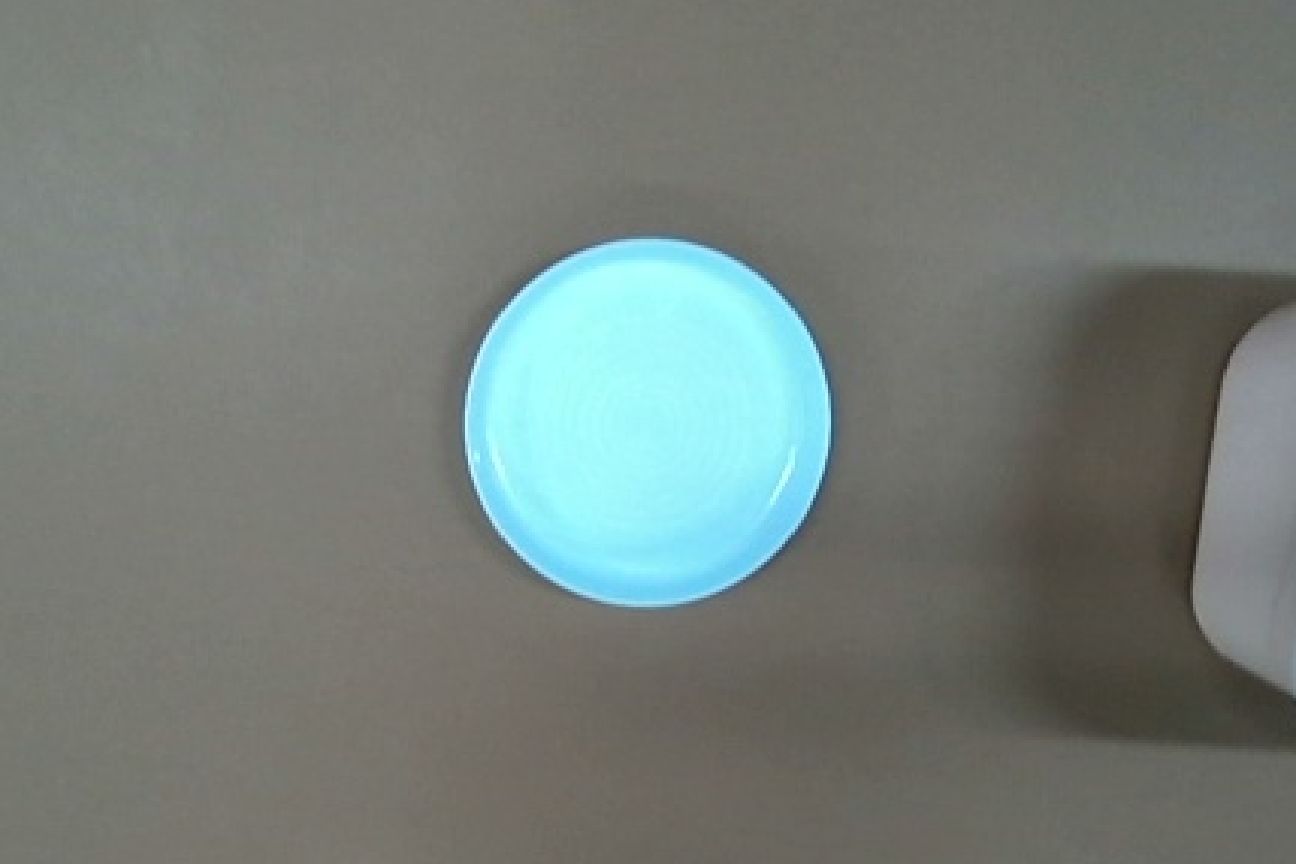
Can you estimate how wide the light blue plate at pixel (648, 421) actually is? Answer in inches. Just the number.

7.3

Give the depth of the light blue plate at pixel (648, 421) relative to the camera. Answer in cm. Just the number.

60.8

